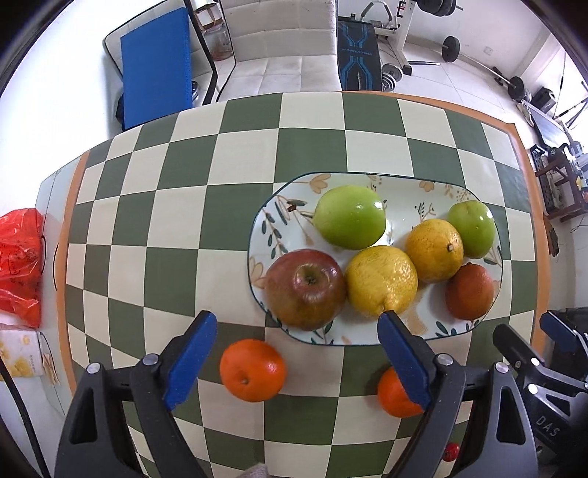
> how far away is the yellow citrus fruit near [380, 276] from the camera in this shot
Around 0.148 m.
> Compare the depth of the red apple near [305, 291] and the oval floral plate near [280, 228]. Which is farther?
The oval floral plate.
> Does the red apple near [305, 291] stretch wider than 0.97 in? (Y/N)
Y.
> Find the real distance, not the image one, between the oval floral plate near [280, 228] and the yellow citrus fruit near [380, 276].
Around 0.105 m.
